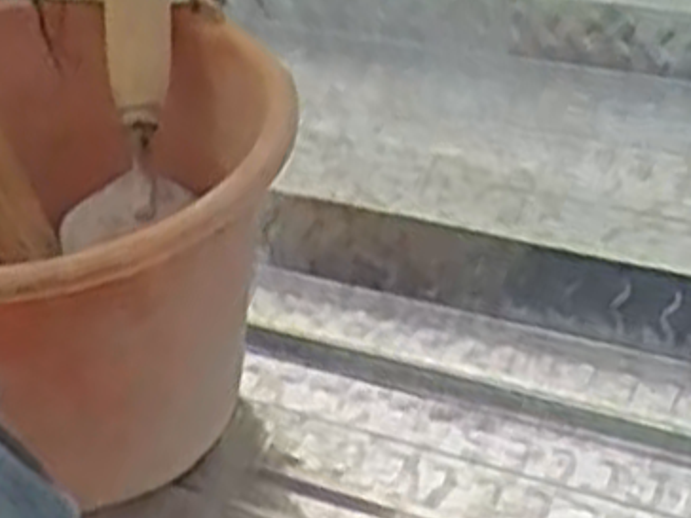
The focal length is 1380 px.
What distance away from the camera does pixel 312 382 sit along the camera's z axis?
857 mm

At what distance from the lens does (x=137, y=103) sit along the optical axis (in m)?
0.735

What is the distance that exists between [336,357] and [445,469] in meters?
0.166

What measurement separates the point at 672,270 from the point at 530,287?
9.7 centimetres

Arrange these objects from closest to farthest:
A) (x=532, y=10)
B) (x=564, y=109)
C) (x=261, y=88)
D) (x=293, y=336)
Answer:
(x=261, y=88) → (x=293, y=336) → (x=564, y=109) → (x=532, y=10)

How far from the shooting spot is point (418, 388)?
83.3cm

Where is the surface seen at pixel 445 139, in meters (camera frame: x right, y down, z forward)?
(0.066, -0.079, 0.920)

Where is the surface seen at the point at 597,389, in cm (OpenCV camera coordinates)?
(15.5, 8.1, 85.1)

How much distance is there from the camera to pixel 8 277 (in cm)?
55.5

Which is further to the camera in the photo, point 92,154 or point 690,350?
point 690,350

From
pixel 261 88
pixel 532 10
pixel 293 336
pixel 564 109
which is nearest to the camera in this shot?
pixel 261 88

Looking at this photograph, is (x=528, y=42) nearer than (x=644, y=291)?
No

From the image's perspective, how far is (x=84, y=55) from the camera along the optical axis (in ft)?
2.498

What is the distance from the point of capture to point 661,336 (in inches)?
33.49

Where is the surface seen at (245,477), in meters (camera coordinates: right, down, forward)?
(-0.053, 0.116, 0.727)

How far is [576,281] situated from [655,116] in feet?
0.675

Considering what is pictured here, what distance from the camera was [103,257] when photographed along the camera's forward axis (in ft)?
1.844

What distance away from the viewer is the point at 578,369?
0.855 metres

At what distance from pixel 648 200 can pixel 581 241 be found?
6.3cm

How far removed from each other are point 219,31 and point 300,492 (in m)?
0.249

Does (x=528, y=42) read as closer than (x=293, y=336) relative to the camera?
No

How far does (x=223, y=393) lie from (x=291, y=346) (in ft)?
0.355

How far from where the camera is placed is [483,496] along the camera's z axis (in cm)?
69.6
